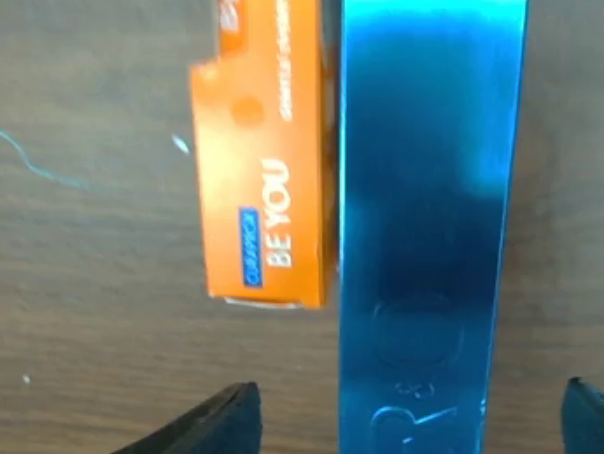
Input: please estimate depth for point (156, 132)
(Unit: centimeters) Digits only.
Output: 22.7
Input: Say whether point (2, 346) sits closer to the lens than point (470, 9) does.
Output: no
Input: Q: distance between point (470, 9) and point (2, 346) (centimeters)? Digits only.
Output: 20.5
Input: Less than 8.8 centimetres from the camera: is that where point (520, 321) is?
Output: no
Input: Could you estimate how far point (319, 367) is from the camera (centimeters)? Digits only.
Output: 23.8
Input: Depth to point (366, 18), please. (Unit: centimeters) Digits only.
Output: 15.3
